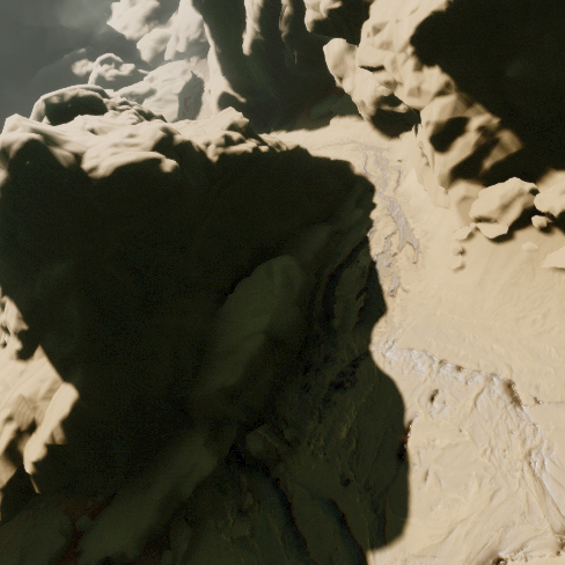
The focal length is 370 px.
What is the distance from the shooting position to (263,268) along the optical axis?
52.2 feet

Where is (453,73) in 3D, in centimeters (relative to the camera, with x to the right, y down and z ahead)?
(545, -677, 1253)

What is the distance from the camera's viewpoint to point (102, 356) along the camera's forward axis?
36.8ft

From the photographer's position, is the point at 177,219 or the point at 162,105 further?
the point at 162,105

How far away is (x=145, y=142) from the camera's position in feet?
38.1

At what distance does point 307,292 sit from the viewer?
14513 millimetres

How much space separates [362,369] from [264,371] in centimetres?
325

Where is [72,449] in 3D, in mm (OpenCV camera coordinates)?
(-5928, 4699, 9918)

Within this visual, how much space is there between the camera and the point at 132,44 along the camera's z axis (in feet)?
238

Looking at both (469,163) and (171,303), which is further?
(171,303)

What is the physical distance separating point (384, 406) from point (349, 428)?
1.23 metres

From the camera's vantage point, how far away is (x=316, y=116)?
32.3 m

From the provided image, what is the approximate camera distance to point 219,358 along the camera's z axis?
13.2 meters

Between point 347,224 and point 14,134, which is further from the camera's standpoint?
point 347,224

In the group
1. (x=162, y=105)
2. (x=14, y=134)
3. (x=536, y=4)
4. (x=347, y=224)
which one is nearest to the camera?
(x=14, y=134)

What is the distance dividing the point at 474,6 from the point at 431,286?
337 inches

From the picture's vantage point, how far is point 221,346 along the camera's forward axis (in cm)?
1340

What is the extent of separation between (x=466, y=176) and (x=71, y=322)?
13556 millimetres

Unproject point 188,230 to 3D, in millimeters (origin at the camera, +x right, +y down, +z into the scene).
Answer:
(-3738, -2014, 14165)

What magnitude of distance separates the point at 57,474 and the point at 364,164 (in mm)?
21215

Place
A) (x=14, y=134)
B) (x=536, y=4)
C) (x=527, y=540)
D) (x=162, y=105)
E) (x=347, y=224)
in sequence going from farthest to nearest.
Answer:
(x=162, y=105), (x=347, y=224), (x=536, y=4), (x=14, y=134), (x=527, y=540)

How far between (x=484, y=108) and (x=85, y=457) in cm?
1607

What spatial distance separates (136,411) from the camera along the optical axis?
11.4 m
